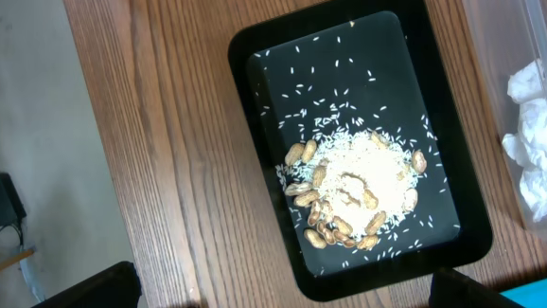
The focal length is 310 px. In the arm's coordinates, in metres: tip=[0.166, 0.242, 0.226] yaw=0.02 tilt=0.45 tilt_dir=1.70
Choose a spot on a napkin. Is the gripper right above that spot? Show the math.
Napkin: pixel (540, 160)
Going straight down, the gripper lands at: (295, 200)
Offset right in the picture ≈ 0.219 m
Offset up in the picture ≈ 0.042 m
Picture right, in the arm's axes = (cos(yaw), sin(yaw)) = (cos(0.02), sin(0.02)) = (1.000, 0.020)
Picture up, in the arm's axes = (-sin(yaw), cos(yaw)) = (-0.020, 1.000)
Move = offset right * picture right + offset up * picture up = 0.219 * (1.000, 0.020) + 0.042 * (-0.020, 1.000) = (0.218, 0.046) m
Goal = tip + move = (0.166, 0.242) + (0.218, 0.046) = (0.384, 0.288) m
Distance to move = sqrt(0.218^2 + 0.046^2) = 0.223 m
Lined up (within 0.02 m)? 0.223 >= 0.02, so no
